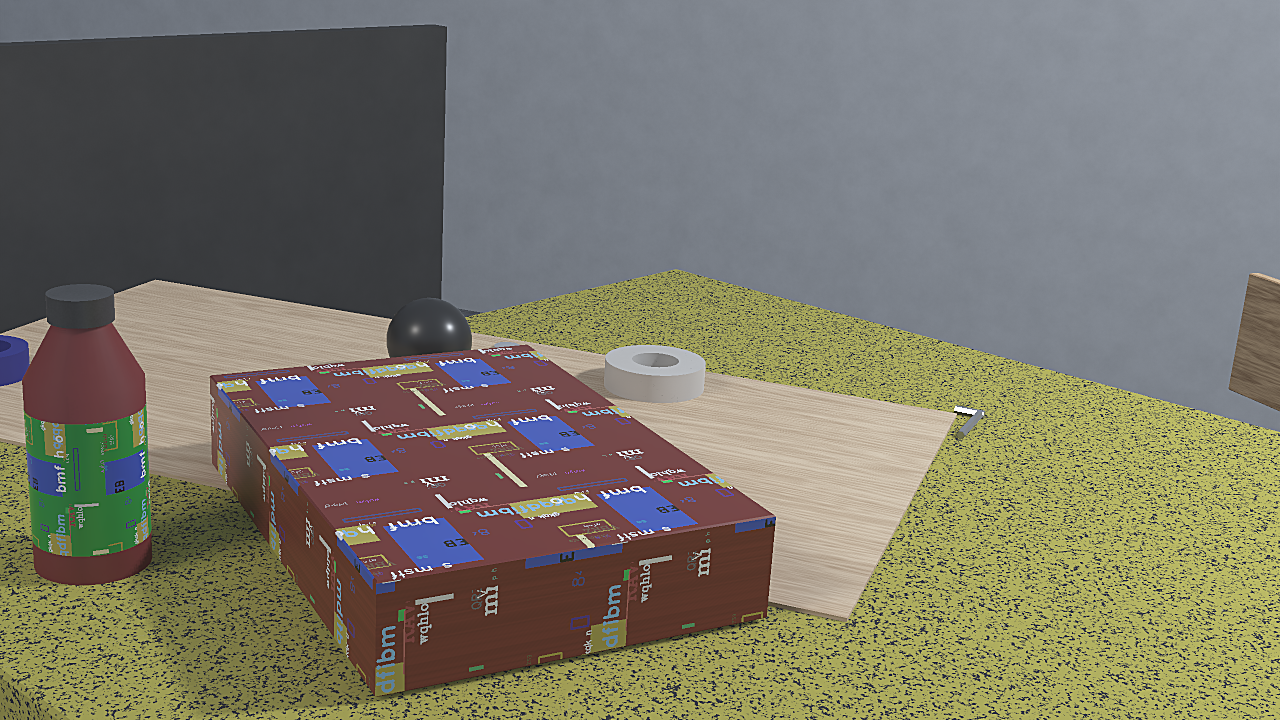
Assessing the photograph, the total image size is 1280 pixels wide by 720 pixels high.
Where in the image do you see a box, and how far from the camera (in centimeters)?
(482,513), 70.3 centimeters

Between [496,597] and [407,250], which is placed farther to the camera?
[407,250]

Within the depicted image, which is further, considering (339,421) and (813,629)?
(339,421)

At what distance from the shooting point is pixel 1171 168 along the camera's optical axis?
2999 mm

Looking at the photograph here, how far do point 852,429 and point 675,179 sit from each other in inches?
95.07

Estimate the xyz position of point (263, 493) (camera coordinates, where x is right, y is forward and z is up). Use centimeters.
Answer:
(-19.0, 78.1, -6.7)

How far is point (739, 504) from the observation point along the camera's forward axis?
0.73 meters

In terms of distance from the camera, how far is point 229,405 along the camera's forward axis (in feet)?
2.72

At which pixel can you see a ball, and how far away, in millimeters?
[428, 329], 1006 millimeters

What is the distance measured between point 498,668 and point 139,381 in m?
0.22

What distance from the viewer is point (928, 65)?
311.4cm

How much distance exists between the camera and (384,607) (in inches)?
25.04

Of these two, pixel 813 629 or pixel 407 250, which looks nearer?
pixel 813 629

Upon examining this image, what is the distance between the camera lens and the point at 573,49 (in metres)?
3.38

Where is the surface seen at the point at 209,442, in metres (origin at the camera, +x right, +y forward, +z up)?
(-0.253, 0.912, -0.048)

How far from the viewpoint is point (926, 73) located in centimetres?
312.0

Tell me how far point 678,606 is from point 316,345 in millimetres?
480

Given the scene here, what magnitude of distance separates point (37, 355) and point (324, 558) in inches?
6.53

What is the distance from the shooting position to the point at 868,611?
2.481 feet
